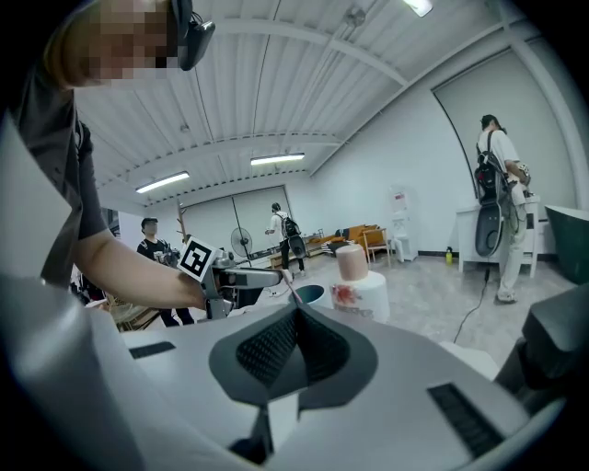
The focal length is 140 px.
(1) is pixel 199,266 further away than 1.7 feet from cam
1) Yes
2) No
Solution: 2
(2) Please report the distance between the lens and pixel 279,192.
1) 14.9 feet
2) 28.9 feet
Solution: 1
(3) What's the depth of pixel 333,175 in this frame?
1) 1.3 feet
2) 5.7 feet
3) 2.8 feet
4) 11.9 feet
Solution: 4
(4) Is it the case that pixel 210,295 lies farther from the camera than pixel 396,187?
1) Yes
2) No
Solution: 2
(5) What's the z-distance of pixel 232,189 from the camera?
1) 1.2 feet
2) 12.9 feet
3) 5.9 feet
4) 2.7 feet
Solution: 2
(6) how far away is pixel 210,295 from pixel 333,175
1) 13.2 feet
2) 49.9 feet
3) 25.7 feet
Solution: 1
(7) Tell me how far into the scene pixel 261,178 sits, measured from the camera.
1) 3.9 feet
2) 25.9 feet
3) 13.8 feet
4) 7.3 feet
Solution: 3
